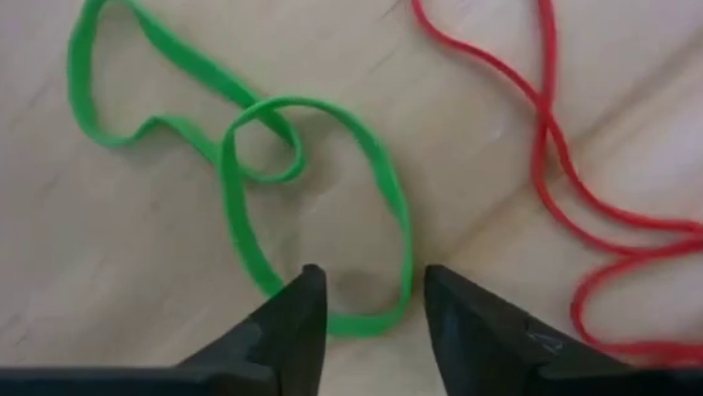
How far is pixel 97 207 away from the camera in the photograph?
113mm

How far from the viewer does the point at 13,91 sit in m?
0.11

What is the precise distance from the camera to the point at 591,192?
0.10m

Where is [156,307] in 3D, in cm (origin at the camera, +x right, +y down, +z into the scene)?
(-5.8, 3.2, 11.8)

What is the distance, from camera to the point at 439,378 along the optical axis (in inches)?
4.48

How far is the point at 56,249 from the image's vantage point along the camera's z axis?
0.12m

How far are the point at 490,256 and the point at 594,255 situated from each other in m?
0.03

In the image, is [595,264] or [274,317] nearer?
[274,317]

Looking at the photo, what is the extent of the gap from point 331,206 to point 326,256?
14mm

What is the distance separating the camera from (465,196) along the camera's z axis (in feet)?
0.34

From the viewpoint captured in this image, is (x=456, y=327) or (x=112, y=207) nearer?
(x=456, y=327)

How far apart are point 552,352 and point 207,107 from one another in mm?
92

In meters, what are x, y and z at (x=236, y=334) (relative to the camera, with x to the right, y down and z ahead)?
(-0.019, 0.023, 0.067)

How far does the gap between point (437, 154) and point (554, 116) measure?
2.8 centimetres

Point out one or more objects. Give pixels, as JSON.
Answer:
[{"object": "red band", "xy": [588, 232]}, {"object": "twisted green band", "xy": [248, 169]}]

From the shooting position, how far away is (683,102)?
0.307ft

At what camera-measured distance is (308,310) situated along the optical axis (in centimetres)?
7.8
